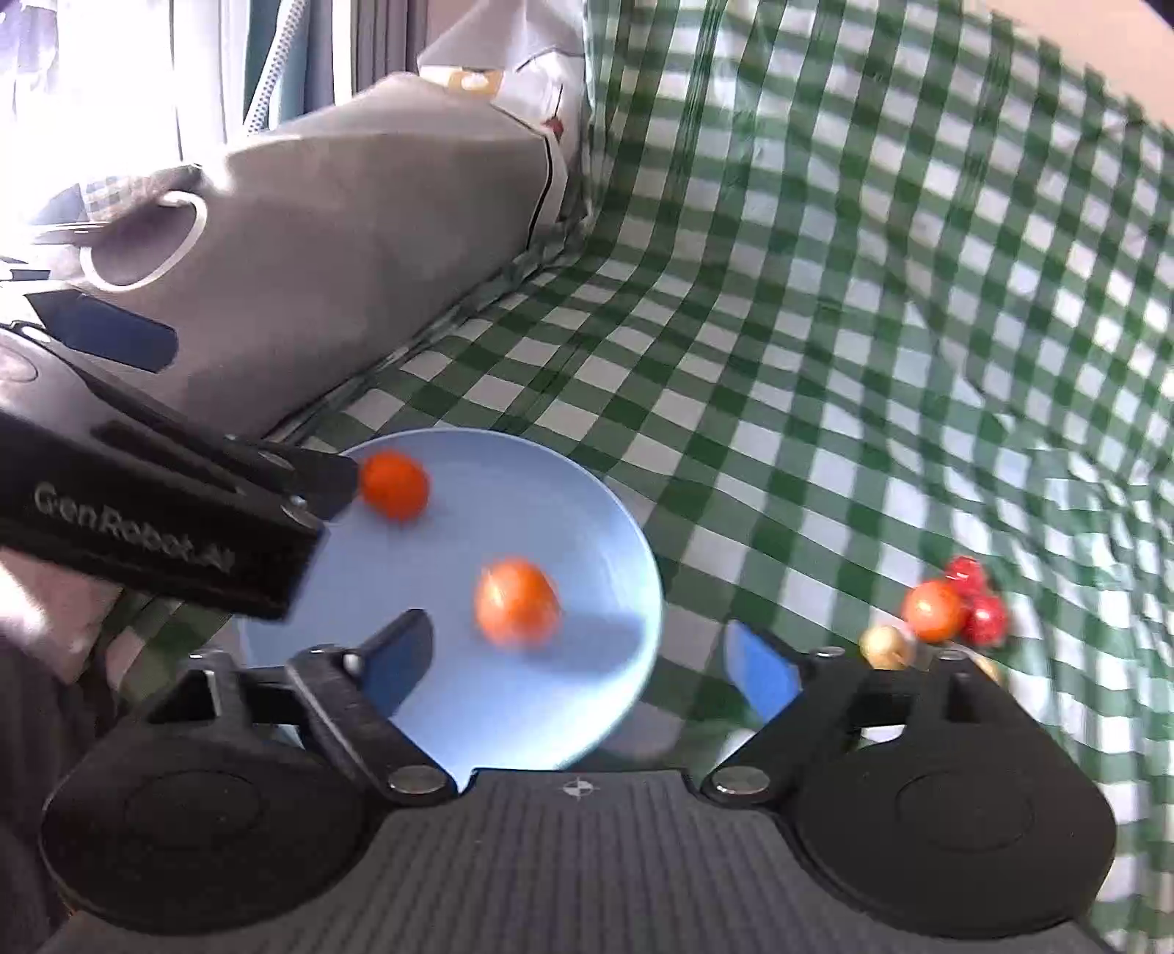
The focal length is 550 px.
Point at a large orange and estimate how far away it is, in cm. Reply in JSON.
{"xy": [515, 601], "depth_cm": 22.3}
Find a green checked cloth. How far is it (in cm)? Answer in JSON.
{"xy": [853, 329], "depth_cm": 44.8}
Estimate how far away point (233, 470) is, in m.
0.096
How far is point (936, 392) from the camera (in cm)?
41.2
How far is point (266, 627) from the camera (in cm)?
21.0
